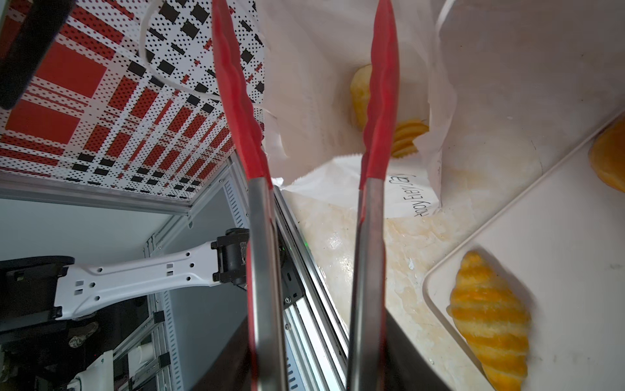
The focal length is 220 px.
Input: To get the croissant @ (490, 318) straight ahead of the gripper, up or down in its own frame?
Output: down
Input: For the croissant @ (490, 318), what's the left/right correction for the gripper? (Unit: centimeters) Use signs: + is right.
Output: +20.1
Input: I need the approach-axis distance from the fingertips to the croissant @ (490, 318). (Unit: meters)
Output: 0.104
